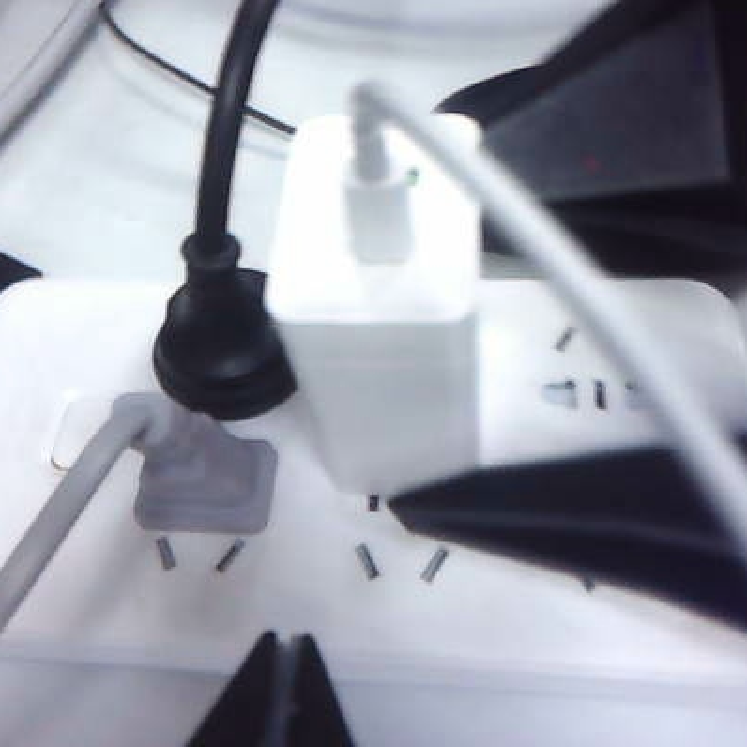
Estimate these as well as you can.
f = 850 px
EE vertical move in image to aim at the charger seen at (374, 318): up
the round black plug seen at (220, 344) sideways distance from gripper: 0.024 metres left
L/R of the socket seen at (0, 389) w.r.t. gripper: left
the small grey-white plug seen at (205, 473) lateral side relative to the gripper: left
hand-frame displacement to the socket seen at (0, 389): 0.078 metres left, 0.036 metres down and 0.099 metres forward
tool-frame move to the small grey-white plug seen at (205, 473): 0.022 metres left, 0.027 metres down and 0.059 metres forward
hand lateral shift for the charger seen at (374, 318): 0.009 metres right
